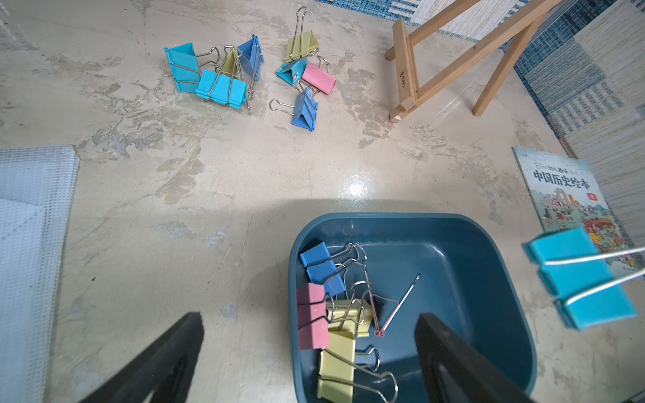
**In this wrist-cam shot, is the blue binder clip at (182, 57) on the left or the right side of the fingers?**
left

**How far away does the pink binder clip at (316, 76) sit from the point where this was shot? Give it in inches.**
roughly 13.4 inches

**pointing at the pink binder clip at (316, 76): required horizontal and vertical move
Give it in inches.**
right: 0.3 inches / up: 3.3 inches

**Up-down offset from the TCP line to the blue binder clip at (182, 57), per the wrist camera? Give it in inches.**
up: 4.0 inches

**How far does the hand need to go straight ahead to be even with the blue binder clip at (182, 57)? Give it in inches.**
roughly 9.0 inches

